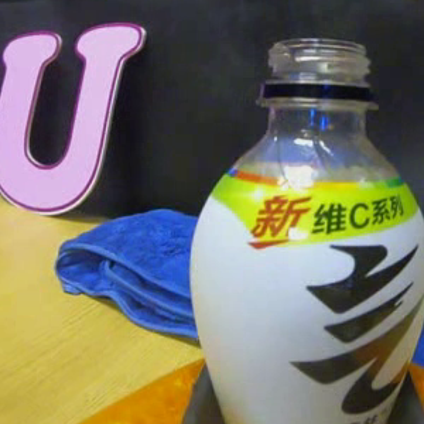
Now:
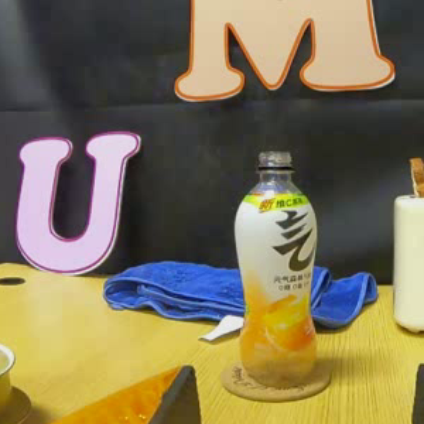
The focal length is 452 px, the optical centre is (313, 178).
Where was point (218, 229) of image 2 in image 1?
hidden
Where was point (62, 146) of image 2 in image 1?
[51, 42]
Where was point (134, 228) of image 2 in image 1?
[131, 151]
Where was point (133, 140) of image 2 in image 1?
[136, 34]
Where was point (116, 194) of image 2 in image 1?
[107, 106]
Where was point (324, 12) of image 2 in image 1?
out of view
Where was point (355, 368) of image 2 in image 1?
out of view
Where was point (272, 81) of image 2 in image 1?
out of view
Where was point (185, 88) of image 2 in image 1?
out of view
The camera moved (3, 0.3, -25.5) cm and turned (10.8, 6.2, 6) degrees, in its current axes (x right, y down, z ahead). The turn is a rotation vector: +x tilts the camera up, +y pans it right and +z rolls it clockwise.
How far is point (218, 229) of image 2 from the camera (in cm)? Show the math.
Match in image 1: hidden, so can't triangulate
Depth by eye ≈ 75.8 cm
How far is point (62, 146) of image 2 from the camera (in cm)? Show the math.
Match in image 1: (51, 42)
Lens distortion: too large to triangulate
Depth by eye ≈ 79.1 cm
